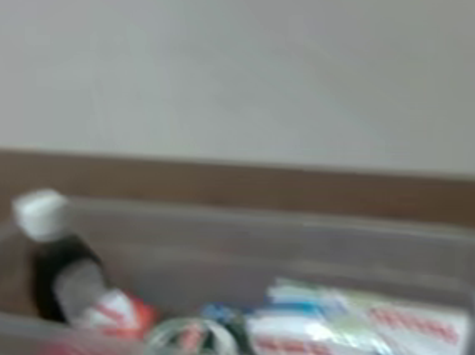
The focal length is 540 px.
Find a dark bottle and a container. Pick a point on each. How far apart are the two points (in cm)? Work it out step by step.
Dark bottle: pixel (67, 279), depth ≈ 36.4 cm
Container: pixel (190, 255), depth ≈ 37.3 cm
Difference in the image plane ≈ 8.3 cm
Depth difference = 37.3 - 36.4 = 0.9 cm
Total distance = √(difference in the image plane² + depth difference²) = √(8.3² + 0.9²) = 8.3 cm
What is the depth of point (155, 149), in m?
0.73
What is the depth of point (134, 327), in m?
0.35
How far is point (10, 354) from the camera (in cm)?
29.6
